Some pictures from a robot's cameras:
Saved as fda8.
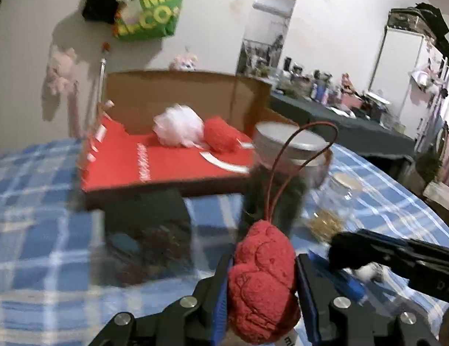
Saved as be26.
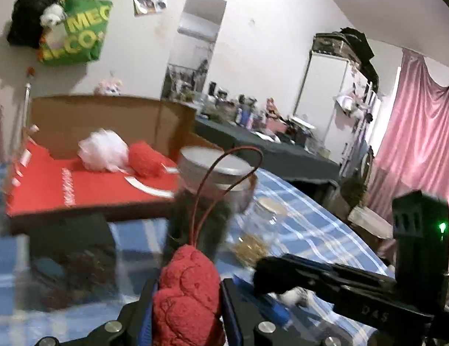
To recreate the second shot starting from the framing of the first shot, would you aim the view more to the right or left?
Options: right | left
right
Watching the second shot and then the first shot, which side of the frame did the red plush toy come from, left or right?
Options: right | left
left
